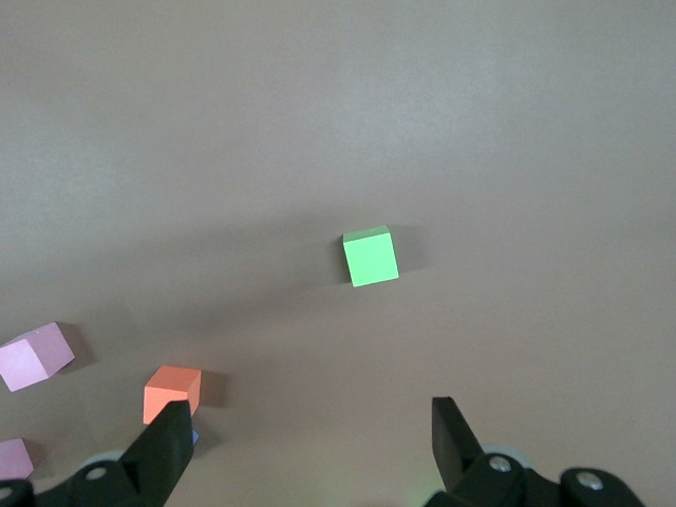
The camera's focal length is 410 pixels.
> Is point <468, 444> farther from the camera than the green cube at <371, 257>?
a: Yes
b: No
b
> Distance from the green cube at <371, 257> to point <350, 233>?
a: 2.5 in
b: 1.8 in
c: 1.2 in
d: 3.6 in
a
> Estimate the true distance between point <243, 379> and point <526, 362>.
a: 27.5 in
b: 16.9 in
b
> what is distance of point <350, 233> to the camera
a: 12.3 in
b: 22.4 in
b
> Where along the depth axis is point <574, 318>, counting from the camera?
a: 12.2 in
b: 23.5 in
b
